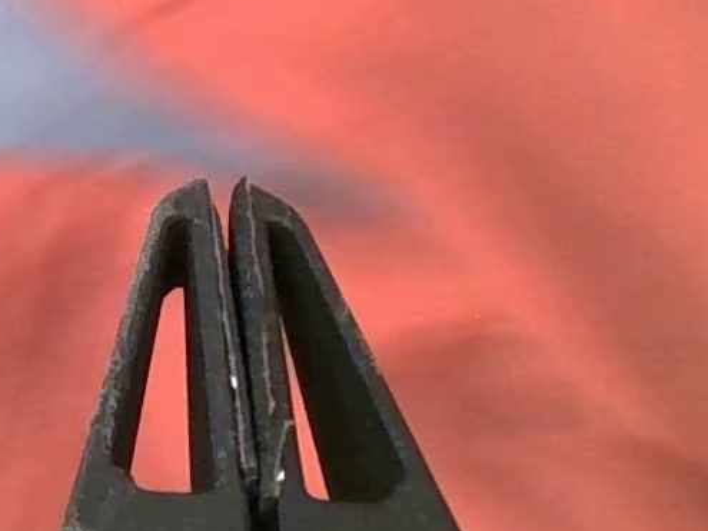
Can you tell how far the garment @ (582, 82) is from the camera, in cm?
about 21.1 cm
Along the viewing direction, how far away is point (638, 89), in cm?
about 20.9 cm
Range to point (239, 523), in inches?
about 3.2 in
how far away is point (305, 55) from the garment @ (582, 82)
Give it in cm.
about 6.2 cm
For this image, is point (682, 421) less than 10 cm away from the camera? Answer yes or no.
no
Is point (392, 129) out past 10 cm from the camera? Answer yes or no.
yes
